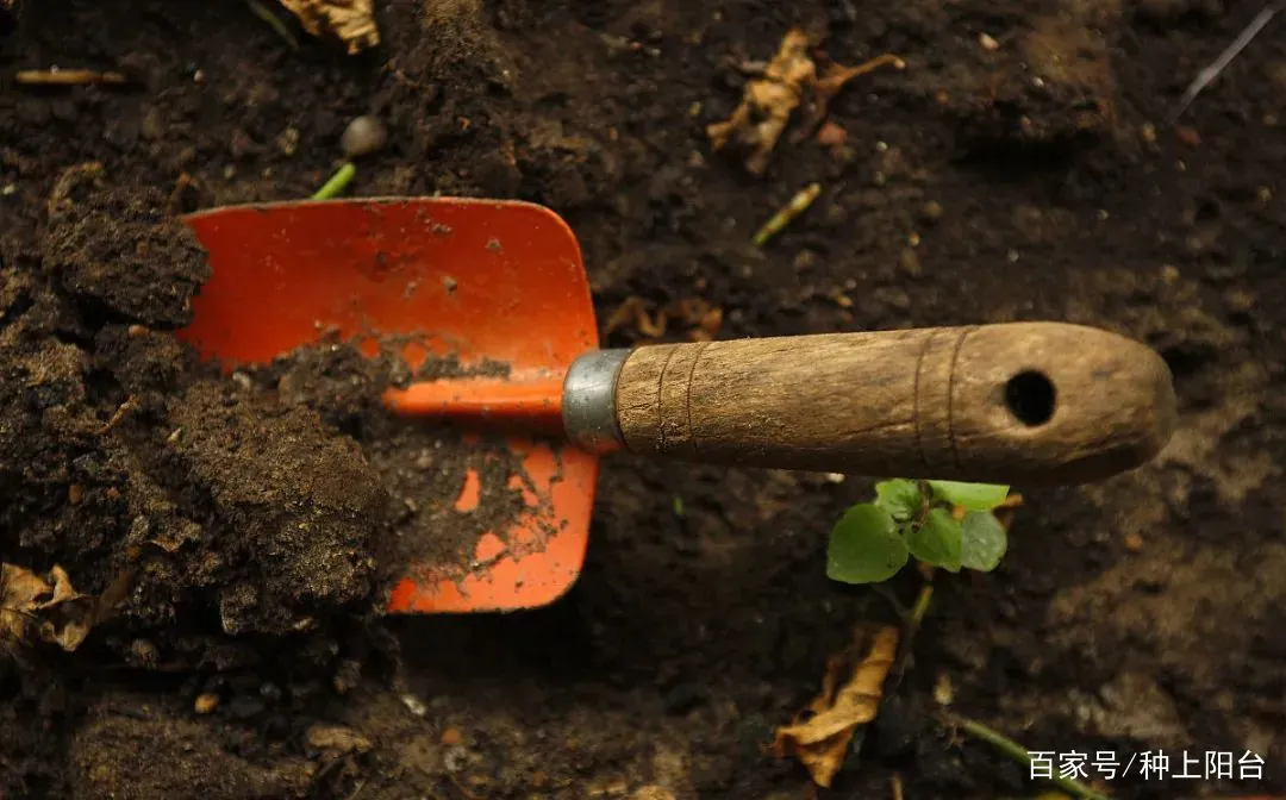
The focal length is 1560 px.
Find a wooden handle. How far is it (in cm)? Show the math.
Position in the image: (909, 404)
Edge pixels: (615, 400), (1174, 404)
Size in the image = sqrt((1174 - 615)^2 + (404 - 400)^2) = 559 px
True size: about 9.4 cm
Distance from the camera = focal length * true size / size in the image = 1560 * 9.4 / 559 = 26.2 cm
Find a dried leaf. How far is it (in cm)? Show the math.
Position in the image: (840, 705)
Edge pixels: (803, 764), (890, 626)
Size in the image = sqrt((890 - 803)^2 + (764 - 626)^2) = 163 px
True size: about 3.5 cm
Distance from the camera = focal length * true size / size in the image = 1560 * 3.5 / 163 = 33.5 cm
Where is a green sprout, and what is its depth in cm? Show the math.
Position in the image: (918, 530)
Edge pixels: (826, 549), (994, 516)
Size in the image = sqrt((994 - 826)^2 + (549 - 516)^2) = 171 px
True size: about 3.5 cm
Distance from the camera = focal length * true size / size in the image = 1560 * 3.5 / 171 = 31.9 cm
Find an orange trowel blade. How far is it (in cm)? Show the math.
Position in the image: (447, 314)
Edge pixels: (295, 202), (585, 542)
Size in the image = sqrt((585 - 295)^2 + (542 - 202)^2) = 447 px
True size: about 9.7 cm
Distance from the camera = focal length * true size / size in the image = 1560 * 9.7 / 447 = 33.9 cm
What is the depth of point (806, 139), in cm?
36.6
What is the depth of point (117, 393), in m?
0.317
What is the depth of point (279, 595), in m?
0.308
